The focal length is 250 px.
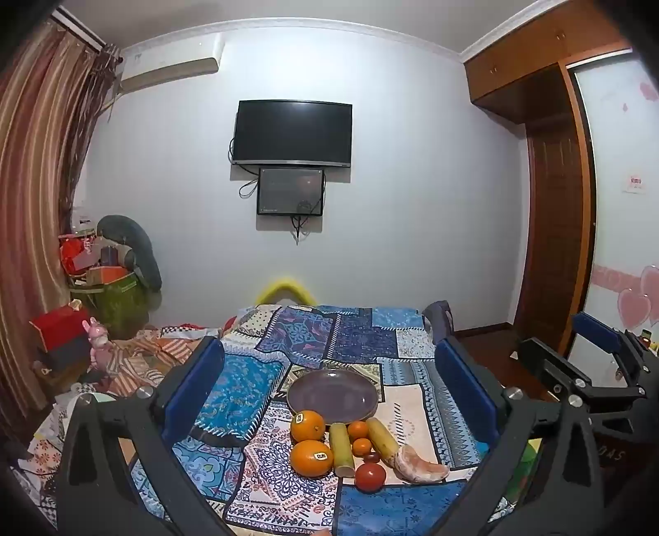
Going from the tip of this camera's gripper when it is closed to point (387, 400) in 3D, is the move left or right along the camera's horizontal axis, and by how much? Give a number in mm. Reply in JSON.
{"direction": "right", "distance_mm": 128}

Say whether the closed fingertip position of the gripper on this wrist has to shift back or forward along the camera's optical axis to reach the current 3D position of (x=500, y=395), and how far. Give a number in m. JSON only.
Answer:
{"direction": "back", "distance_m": 0.065}

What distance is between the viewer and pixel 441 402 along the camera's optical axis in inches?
18.65

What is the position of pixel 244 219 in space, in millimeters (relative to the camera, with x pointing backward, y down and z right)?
(-1499, -286, -536)

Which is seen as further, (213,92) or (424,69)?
(424,69)

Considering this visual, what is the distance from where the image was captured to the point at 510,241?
1.864 metres

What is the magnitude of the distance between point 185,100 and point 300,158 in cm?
97.2

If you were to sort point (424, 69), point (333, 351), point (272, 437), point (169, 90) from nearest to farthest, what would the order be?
point (272, 437) → point (333, 351) → point (169, 90) → point (424, 69)

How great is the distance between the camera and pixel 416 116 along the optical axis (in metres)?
1.528

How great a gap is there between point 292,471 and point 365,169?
1.601 meters

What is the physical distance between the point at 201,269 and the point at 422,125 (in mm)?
1833

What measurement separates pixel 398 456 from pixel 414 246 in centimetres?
155.1

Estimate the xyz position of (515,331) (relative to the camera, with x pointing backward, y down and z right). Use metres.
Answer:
(-1.894, 0.631, 1.784)

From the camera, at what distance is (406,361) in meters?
0.673

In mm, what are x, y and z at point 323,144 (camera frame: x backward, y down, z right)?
(-1418, -738, -38)

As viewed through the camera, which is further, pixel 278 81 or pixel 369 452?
pixel 278 81

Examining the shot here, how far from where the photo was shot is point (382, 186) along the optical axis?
5.224ft

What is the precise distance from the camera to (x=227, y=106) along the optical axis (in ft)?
4.363

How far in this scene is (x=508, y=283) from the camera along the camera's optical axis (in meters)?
1.951

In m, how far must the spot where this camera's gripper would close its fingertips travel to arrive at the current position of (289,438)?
0.378

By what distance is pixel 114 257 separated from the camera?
1.126 meters

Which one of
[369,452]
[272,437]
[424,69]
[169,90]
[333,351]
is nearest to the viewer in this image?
[369,452]

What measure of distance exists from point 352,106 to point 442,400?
1692mm

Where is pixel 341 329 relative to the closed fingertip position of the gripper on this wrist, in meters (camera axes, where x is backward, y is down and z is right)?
(-0.711, 0.179, 0.038)

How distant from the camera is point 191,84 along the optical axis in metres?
1.237

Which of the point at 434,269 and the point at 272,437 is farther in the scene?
the point at 434,269

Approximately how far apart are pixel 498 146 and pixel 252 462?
98.27 inches
